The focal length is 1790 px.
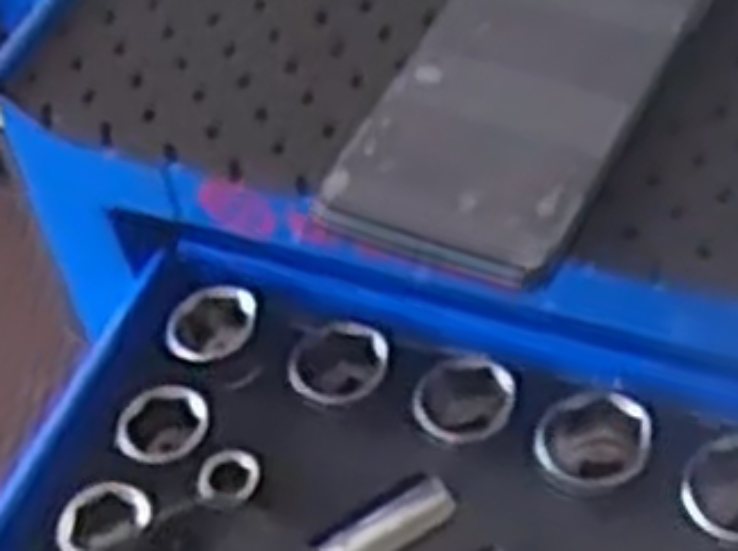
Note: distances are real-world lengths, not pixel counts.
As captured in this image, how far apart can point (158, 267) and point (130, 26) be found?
0.08m

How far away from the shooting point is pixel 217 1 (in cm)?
58.3

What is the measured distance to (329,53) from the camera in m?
0.57

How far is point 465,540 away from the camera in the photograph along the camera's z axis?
538mm

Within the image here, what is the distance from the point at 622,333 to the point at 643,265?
0.222 feet

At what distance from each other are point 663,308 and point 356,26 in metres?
0.13

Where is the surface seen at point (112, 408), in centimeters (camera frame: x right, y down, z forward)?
(-8.0, 4.2, 57.4)

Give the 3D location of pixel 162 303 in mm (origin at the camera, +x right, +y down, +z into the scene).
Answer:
(-67, 9, 593)

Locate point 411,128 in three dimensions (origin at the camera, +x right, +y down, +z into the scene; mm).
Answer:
(12, -43, 527)

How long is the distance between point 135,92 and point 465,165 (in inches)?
4.41

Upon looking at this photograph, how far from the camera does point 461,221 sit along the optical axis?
50.4 centimetres

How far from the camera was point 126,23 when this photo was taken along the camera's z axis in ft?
1.90

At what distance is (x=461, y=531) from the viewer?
540 mm

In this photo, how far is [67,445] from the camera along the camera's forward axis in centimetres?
56.7

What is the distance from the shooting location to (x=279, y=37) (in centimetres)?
57.2

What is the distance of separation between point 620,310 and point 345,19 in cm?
12.8

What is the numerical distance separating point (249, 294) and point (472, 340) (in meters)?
0.07

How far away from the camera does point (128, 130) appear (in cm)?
55.4
